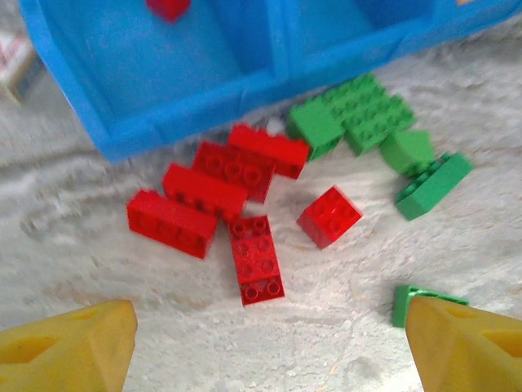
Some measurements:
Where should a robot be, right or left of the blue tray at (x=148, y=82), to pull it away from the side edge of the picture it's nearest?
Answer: right
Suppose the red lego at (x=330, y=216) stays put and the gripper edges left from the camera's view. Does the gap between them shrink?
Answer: no
